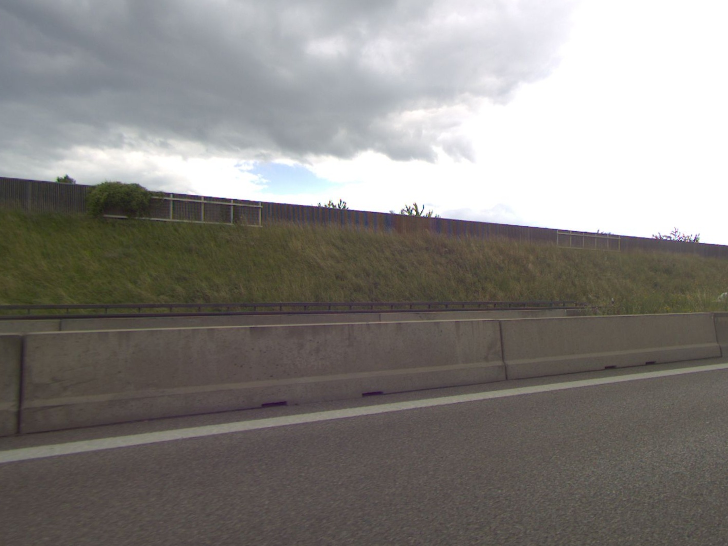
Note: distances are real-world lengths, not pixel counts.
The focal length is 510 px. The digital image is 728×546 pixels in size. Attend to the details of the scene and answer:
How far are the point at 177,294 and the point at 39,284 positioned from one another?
636cm

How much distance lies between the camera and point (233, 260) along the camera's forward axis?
108 feet

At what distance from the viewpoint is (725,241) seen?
2727 inches

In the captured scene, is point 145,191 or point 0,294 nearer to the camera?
point 0,294

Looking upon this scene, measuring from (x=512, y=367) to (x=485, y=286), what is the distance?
104ft

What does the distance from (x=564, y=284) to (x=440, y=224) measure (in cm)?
1213

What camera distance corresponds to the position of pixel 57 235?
30286mm

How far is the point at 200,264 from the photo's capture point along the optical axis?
103 ft

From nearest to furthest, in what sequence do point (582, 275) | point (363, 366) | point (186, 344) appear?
point (186, 344)
point (363, 366)
point (582, 275)

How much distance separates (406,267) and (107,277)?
19.8 metres

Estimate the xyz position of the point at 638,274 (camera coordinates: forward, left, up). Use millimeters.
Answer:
(51375, -28557, -75)

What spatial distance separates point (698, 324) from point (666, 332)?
1194 millimetres

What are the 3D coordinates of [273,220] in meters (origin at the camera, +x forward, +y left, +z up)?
(38.34, 6.71, 3.79)

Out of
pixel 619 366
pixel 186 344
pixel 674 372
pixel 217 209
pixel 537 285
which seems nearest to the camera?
pixel 186 344

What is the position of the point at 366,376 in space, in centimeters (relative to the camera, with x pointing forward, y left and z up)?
(652, -5, -127)

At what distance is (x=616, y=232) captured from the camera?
5785cm

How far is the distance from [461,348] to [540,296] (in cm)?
3467

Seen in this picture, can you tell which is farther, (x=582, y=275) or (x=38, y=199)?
(x=582, y=275)

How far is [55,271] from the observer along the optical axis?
27.6 meters

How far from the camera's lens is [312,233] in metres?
38.4

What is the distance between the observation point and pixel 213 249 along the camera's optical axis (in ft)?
109

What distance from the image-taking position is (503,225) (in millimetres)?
50043

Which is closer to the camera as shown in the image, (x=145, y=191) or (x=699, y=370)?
(x=699, y=370)
